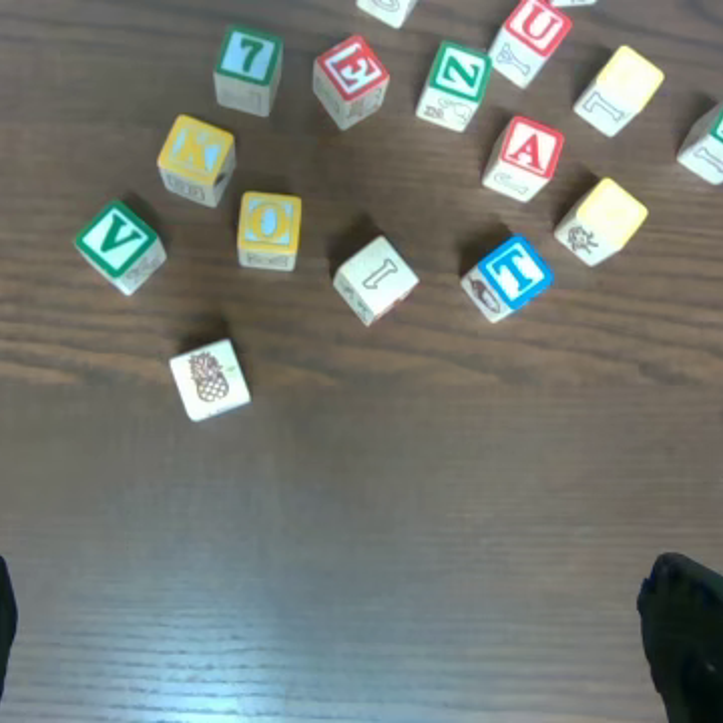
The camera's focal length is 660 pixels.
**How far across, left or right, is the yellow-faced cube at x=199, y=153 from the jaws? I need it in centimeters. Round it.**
From here, 6 centimeters to the left.

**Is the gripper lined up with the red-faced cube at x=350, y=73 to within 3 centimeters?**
No.

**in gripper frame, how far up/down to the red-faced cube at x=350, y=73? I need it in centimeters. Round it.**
The gripper should go 6 centimeters up.

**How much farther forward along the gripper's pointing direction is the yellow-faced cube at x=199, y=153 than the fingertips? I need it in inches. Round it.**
11 inches from the fingertips.

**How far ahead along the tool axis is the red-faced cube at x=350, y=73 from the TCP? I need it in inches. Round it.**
Close to 12 inches.

